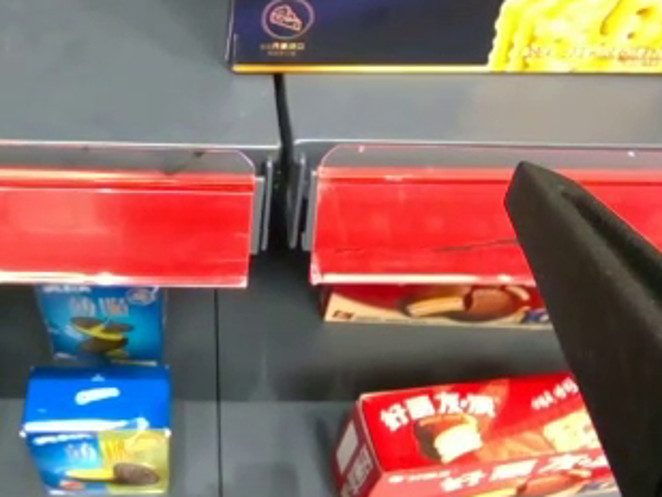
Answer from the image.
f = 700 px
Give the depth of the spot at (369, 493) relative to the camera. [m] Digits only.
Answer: 0.503
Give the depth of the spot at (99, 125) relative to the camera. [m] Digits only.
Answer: 0.217
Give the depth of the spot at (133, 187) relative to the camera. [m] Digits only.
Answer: 0.212
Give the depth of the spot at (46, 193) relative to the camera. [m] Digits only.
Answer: 0.207
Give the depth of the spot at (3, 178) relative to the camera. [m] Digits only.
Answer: 0.204
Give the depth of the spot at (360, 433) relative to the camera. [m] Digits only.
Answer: 0.505
